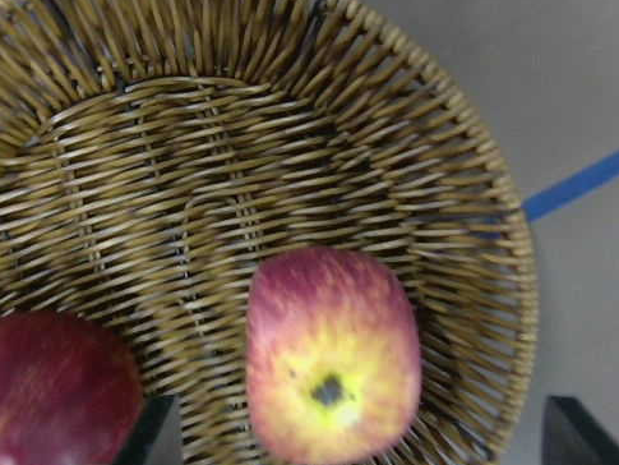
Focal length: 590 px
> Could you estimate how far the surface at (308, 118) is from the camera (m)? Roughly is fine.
0.22 metres.
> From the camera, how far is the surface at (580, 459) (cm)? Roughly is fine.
13 centimetres.
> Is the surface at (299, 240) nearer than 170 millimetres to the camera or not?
No.
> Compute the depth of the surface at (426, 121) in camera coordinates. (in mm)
207 millimetres.
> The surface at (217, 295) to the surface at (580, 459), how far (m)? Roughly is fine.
0.14 metres.
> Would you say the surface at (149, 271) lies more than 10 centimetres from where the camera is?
Yes.
